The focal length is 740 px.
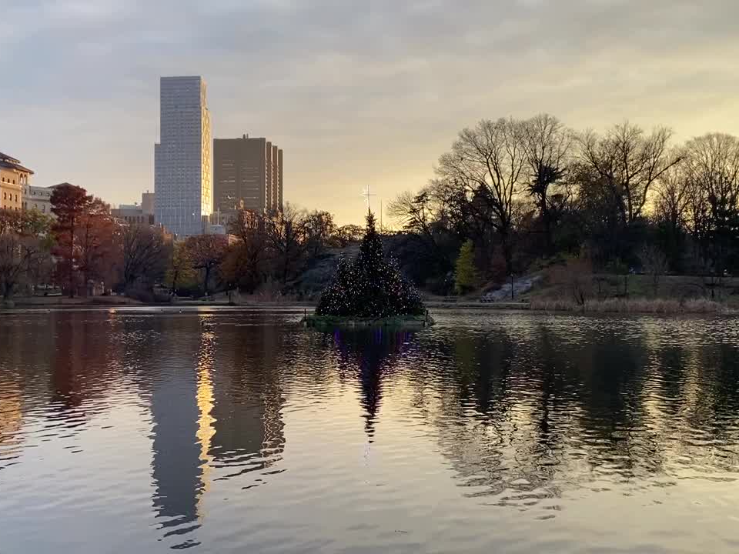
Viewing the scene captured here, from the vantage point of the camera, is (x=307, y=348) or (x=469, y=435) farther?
(x=307, y=348)

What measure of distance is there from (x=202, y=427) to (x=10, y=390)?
24.6 feet

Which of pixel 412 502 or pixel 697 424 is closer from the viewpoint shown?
pixel 412 502

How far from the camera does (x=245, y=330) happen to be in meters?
41.0

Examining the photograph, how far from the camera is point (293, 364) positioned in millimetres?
24877

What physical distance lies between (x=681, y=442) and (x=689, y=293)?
193ft

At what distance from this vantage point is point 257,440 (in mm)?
13397

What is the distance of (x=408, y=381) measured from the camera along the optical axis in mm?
20671

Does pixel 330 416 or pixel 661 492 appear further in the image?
pixel 330 416

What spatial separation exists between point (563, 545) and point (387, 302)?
1408 inches

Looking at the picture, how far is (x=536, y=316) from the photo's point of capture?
5416 cm

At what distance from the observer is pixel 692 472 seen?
1098cm

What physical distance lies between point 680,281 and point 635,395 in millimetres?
56969

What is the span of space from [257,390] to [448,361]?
8.39 metres

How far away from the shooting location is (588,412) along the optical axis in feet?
51.7

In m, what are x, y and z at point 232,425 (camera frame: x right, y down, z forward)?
(-2.70, 2.95, 14.65)

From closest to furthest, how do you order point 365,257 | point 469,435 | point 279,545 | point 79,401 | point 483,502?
point 279,545 < point 483,502 < point 469,435 < point 79,401 < point 365,257

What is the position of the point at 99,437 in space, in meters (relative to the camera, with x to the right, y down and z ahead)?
(-4.95, 2.95, 13.65)

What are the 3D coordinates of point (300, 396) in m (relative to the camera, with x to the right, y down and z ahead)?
(-1.68, 2.92, 18.06)

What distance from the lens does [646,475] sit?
10827 millimetres

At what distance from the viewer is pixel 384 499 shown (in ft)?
32.3

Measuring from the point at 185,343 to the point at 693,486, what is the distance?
26.0 m

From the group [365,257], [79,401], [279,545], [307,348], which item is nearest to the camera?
[279,545]
